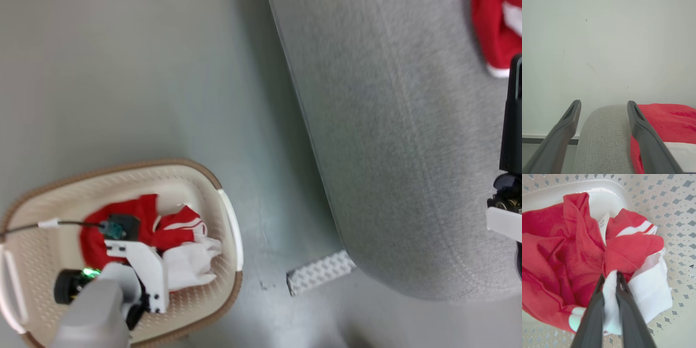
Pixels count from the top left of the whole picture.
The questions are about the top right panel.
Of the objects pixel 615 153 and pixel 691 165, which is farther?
pixel 615 153

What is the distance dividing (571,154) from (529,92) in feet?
1.186

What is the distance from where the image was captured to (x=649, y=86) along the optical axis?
530mm

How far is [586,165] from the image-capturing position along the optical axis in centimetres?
21.1

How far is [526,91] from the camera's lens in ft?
1.609

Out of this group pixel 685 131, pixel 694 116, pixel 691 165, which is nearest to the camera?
pixel 691 165

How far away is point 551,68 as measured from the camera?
46.7 cm

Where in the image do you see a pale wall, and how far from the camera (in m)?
(606, 48), 0.459 m

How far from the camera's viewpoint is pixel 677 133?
162mm

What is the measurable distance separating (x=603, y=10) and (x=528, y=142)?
0.717m

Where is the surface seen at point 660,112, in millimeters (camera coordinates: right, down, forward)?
(87, 43, 201)

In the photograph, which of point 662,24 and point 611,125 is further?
point 662,24

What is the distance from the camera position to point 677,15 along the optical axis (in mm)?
438

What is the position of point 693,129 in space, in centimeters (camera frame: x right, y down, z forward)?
(12.6, 6.3, 17.1)

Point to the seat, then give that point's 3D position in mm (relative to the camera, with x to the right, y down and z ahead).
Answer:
(601, 135), at (-19, 113, 265)

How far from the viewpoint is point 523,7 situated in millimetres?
388

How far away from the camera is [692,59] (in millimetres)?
498

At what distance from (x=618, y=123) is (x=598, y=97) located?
25.3cm

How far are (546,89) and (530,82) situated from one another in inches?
2.60
